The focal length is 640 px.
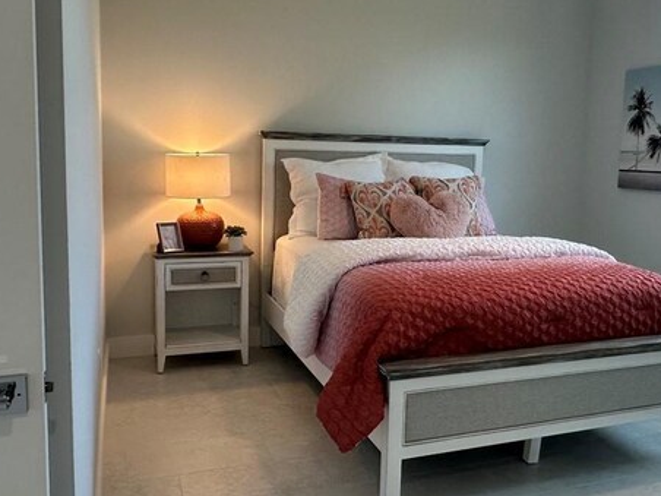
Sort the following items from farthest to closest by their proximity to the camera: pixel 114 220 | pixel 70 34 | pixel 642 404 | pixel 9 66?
pixel 114 220
pixel 642 404
pixel 70 34
pixel 9 66

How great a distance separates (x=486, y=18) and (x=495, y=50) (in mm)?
236

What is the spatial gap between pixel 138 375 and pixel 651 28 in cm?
396

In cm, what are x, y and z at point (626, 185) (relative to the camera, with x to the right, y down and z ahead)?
(213, -45, 447)

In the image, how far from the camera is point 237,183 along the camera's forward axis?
13.5 feet

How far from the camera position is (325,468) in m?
2.69

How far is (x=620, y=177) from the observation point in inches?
179

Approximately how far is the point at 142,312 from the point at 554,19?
11.7ft

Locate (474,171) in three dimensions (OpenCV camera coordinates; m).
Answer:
(1.04, -0.55, 4.54)

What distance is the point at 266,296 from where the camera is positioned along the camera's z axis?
414 cm

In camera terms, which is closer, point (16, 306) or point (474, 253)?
point (16, 306)

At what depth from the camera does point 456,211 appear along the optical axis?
3647 millimetres

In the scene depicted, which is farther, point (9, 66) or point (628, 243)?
point (628, 243)

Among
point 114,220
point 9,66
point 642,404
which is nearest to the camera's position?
point 9,66

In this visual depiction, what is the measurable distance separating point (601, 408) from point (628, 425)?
2.09 feet

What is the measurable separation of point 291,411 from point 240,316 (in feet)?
2.88

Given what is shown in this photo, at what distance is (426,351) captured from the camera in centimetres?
238

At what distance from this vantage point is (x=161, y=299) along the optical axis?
371cm

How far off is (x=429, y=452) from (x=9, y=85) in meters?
1.88

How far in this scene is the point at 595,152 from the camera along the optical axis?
4.78 metres

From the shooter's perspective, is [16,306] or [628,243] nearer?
[16,306]

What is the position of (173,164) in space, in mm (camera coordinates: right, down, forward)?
(-888, -477, 3709)

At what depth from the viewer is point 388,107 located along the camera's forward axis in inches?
171
